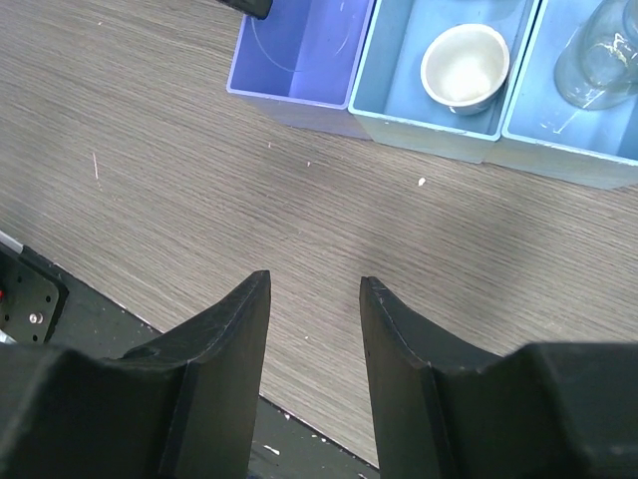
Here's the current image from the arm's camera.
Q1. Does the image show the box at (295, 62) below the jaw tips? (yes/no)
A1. No.

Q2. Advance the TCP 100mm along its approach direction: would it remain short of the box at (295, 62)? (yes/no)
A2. Yes

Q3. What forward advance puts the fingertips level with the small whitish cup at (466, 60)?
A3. Something like 13cm.

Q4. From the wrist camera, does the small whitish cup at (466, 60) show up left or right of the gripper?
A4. Right, as far as I can tell.

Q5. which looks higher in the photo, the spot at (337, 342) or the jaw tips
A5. In the photo, the jaw tips appear higher than the spot at (337, 342).

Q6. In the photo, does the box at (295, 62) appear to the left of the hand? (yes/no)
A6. Yes

